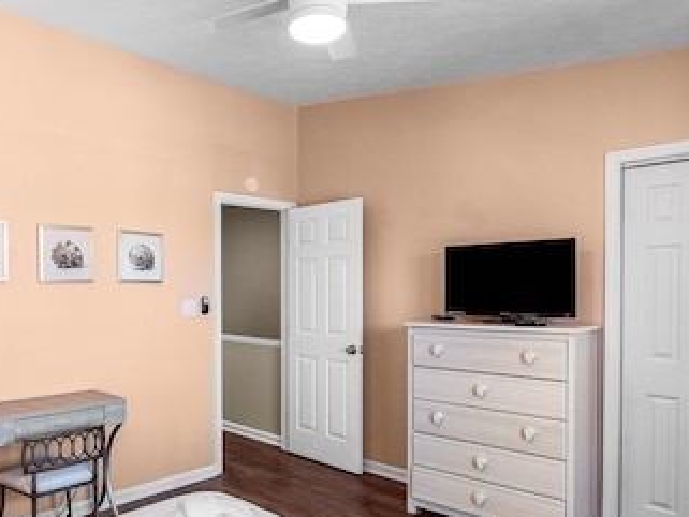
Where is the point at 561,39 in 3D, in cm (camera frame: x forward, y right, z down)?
(333, 108, -111)

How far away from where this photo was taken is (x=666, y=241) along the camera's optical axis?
133 inches

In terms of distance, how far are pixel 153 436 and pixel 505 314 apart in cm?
227

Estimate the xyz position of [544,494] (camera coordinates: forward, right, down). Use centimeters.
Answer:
(312, 100, 123)

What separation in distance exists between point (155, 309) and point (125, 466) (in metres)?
0.99

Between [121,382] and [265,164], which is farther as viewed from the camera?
[265,164]

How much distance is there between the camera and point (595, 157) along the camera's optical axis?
140 inches

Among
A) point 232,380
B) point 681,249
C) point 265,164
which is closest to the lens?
point 681,249

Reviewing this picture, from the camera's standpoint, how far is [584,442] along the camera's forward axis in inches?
128

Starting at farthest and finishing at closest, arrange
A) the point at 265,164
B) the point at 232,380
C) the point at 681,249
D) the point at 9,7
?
the point at 232,380 > the point at 265,164 > the point at 681,249 > the point at 9,7

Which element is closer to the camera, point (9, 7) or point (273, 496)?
point (9, 7)

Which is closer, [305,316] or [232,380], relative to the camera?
[305,316]

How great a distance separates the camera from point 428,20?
309cm

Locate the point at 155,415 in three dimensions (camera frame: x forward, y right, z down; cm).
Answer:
(355, -122, 101)

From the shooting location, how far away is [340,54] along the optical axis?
2.52 metres

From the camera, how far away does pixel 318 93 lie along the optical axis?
429 cm

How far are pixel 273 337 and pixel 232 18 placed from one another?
320cm

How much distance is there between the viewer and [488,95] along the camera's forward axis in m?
3.91

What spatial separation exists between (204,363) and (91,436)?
1023 mm

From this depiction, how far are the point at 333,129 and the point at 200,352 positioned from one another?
76.3 inches

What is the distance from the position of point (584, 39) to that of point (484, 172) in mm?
896

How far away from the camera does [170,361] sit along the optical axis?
3660 mm

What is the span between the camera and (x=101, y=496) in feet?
10.2
